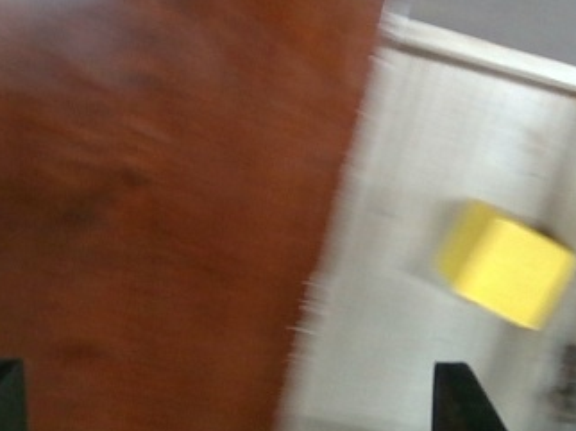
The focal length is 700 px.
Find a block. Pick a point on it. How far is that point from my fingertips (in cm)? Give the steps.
Where the fingertips would meet: pixel (228, 398), depth ≈ 16.4 cm
Block: pixel (510, 263), depth ≈ 39.9 cm
Ahead = object depth − fingertip depth = 39.9 − 16.4 = 23.5 cm
Right of the fingertips ≈ 14.8 cm
Down from the fingertips ≈ 1.1 cm
Straight-line distance = √(ahead² + right² + down²) = √(23.5² + 14.8² + 1.1²) = 27.8 cm
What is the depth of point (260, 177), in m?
0.322
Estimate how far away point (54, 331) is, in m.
0.332
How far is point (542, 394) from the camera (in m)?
0.403
